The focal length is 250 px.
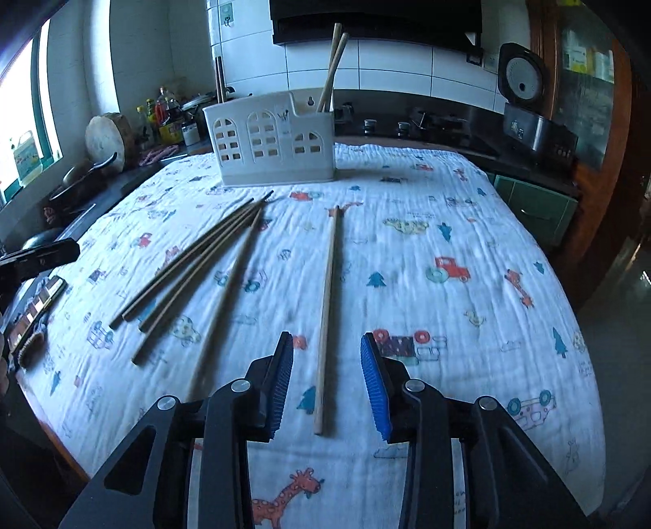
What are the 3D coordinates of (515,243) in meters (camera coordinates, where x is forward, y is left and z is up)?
(0.233, -0.228, 0.040)

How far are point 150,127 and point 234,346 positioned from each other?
1.15m

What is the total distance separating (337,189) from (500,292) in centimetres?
24.4

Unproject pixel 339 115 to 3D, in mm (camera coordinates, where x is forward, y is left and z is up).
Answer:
(760, -55, 575)

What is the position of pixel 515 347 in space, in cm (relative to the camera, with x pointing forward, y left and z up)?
(14.7, -14.8, -5.4)

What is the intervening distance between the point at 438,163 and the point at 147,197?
0.59 m

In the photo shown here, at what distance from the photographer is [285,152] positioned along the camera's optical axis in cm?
32.4

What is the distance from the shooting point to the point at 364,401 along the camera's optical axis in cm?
13.6

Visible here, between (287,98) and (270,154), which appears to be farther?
(270,154)

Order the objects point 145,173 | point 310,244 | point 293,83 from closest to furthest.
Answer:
point 310,244
point 145,173
point 293,83

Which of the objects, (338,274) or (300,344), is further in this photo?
(338,274)

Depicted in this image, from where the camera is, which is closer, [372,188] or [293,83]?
[372,188]

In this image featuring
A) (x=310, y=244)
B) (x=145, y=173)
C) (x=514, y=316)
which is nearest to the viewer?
(x=514, y=316)

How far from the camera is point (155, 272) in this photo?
23.2 centimetres

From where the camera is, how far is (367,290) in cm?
19.8

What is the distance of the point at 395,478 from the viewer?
0.326 ft

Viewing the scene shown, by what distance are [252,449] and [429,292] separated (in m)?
0.17

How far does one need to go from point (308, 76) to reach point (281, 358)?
1.22 metres

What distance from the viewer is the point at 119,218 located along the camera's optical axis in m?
0.35

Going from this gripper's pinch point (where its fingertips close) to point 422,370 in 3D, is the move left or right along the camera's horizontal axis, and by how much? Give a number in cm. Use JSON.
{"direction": "right", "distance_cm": 6.3}

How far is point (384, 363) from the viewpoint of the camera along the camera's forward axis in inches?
3.65

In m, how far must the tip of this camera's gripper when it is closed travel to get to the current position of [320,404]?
0.04

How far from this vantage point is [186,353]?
0.530ft

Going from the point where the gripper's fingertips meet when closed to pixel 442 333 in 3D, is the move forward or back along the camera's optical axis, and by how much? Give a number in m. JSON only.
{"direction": "forward", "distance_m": 0.035}

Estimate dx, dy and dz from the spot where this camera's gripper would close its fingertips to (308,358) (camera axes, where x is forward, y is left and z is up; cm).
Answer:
(3.0, 1.2, -1.7)

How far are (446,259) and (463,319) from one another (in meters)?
0.07

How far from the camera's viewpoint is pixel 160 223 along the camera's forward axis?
311 mm
